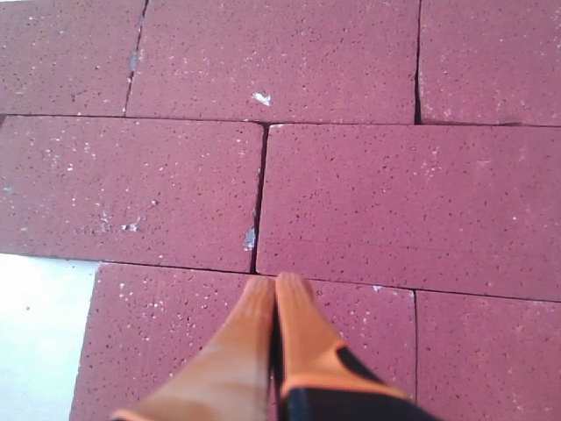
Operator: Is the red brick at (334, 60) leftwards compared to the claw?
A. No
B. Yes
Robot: A
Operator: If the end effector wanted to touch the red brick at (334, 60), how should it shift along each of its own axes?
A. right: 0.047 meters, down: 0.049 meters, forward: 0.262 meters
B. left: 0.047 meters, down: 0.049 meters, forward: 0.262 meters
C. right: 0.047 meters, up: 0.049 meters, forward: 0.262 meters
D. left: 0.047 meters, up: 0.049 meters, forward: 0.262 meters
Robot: C
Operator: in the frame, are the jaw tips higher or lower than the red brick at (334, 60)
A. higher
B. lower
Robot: B
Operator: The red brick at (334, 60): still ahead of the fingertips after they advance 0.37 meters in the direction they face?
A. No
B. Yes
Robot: A
